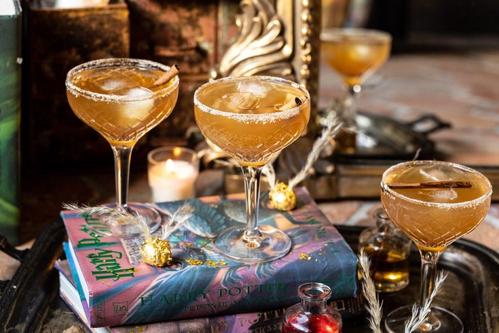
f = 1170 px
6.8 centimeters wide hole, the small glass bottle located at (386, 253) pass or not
Yes.
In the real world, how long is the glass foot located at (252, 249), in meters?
About 0.065 meters, I think.
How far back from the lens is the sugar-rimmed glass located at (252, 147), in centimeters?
Approximately 93.6 centimeters.
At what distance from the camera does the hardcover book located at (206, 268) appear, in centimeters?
Roughly 94.4 centimeters from the viewpoint.
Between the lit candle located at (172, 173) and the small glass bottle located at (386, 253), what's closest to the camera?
The small glass bottle is nearer.
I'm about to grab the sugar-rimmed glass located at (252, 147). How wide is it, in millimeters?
Looks like 79 millimeters.
